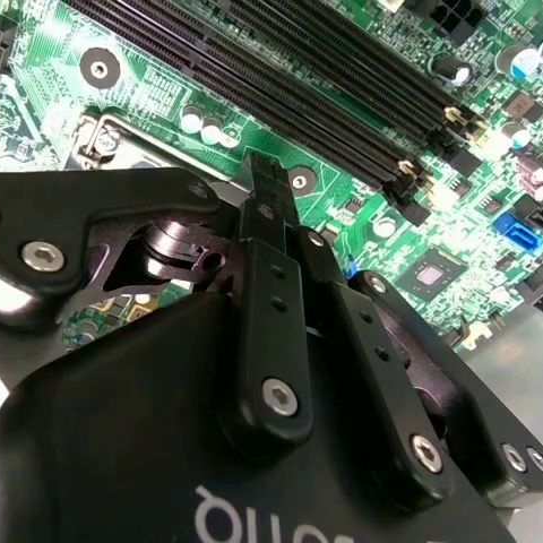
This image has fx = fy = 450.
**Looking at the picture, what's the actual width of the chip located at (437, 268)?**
around 2 centimeters

